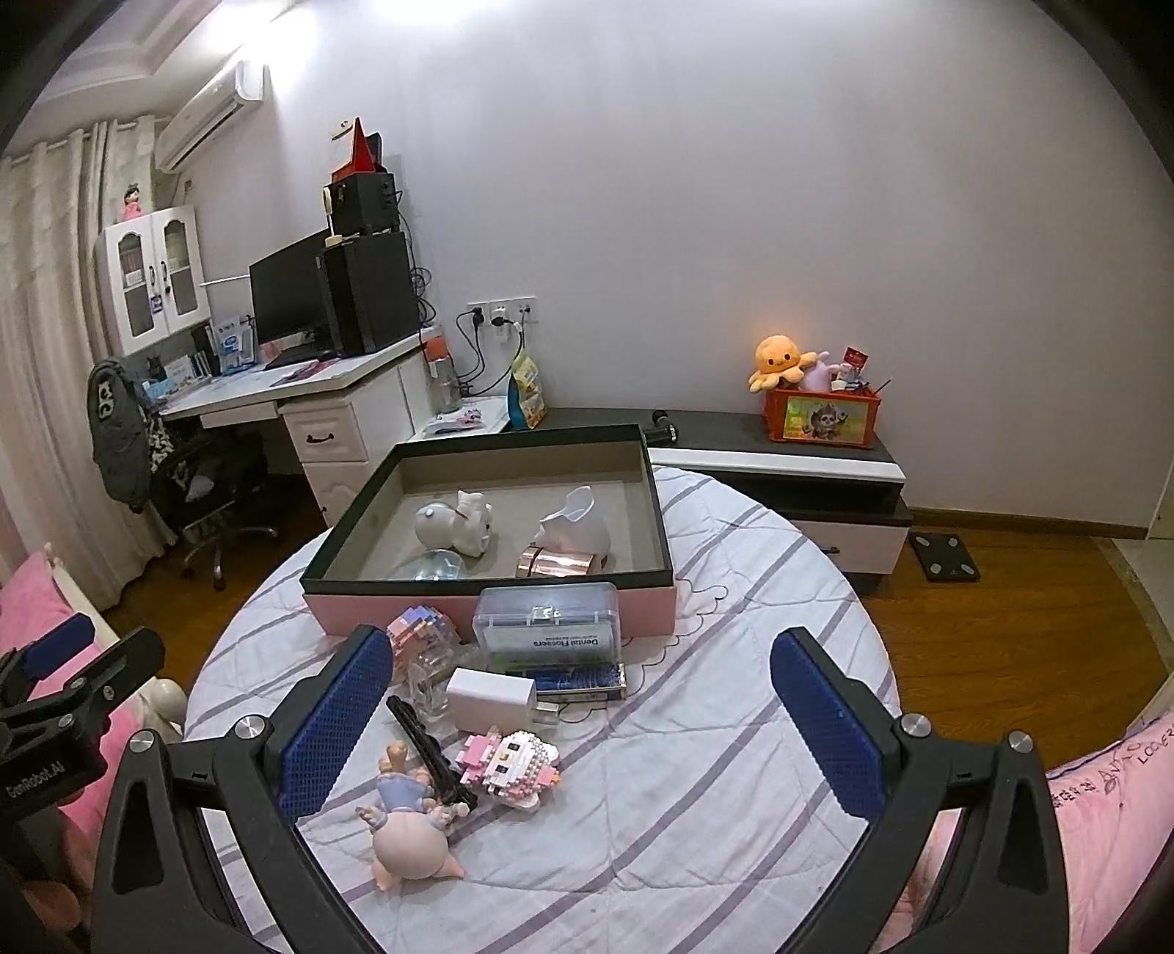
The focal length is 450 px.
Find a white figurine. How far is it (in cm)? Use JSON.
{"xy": [442, 528], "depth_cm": 37.4}
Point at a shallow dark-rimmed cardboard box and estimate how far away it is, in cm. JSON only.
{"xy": [344, 591], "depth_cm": 29.8}
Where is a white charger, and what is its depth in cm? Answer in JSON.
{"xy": [483, 700], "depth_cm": 23.6}
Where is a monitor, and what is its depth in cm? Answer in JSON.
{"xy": [287, 296], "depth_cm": 132.9}
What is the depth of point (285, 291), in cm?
132.2
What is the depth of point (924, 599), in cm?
110.5
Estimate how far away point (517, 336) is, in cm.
142.1
